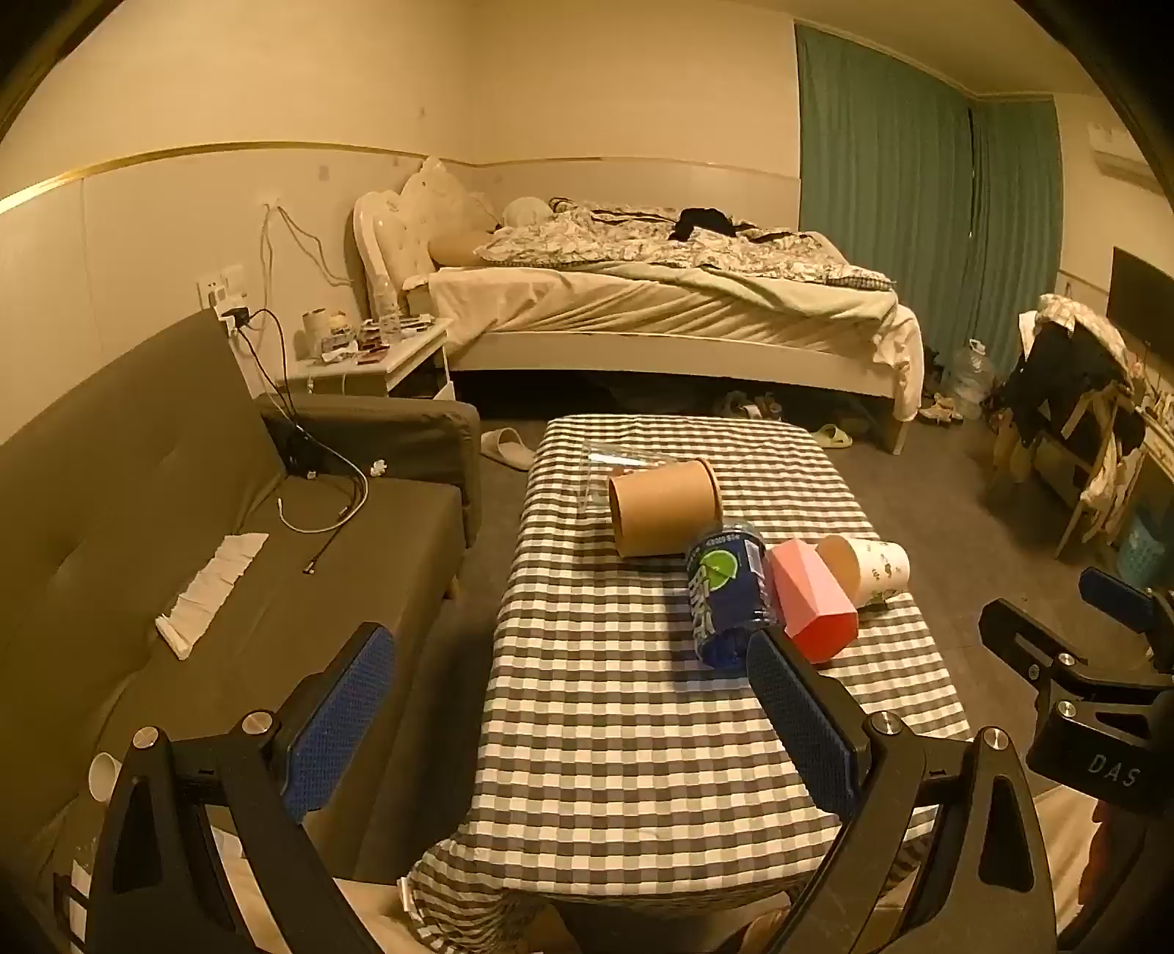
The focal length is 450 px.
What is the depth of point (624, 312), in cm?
140.8
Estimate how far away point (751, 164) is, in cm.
208.1
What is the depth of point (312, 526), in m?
0.781
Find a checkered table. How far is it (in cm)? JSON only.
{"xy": [632, 734], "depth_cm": 27.9}
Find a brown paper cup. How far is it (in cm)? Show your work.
Pixel: (665, 507)
Opposite edges: (660, 466), (672, 555)
Apparent size = sqrt((672 - 660)^2 + (555 - 466)^2) = 90 px
Actual size ≈ 7.8 cm
Distance from the camera = focal length * actual size / apparent size = 450 * 7.8 / 90 = 39.0 cm
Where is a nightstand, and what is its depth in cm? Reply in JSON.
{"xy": [375, 360], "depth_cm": 105.6}
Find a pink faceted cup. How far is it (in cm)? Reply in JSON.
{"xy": [811, 602], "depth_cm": 29.2}
